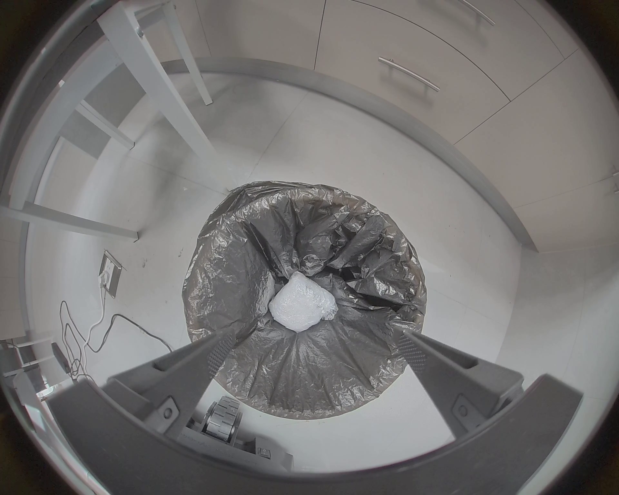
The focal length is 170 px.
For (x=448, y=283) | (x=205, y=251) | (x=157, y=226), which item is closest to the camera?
(x=205, y=251)

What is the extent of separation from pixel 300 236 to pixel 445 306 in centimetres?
53.5

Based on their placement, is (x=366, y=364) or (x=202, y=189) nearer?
(x=366, y=364)

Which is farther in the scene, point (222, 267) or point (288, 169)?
point (288, 169)

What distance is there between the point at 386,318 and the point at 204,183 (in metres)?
0.483

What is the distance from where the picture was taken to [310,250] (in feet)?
0.606

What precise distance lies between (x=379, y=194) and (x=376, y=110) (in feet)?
1.001

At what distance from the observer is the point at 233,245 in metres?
0.138

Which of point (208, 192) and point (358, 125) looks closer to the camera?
point (208, 192)

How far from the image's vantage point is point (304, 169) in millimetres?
410

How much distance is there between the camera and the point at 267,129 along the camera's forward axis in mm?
414

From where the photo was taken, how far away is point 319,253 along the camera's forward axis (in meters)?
0.187

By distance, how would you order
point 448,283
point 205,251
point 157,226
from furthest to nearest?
point 448,283 → point 157,226 → point 205,251

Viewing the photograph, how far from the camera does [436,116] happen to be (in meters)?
0.306

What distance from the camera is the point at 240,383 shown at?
0.400ft

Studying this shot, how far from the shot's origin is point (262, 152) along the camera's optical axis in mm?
404

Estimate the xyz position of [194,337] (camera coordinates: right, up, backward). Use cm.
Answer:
(-10.3, -8.1, -12.1)

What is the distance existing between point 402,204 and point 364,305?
36.6cm

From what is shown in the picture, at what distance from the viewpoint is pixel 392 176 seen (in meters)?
0.437

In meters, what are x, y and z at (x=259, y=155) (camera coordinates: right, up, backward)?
(-0.134, 0.244, -0.402)

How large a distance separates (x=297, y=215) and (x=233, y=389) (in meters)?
0.175

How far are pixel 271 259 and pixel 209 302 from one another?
79 millimetres

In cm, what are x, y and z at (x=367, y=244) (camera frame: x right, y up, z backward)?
(6.0, 0.3, -16.7)
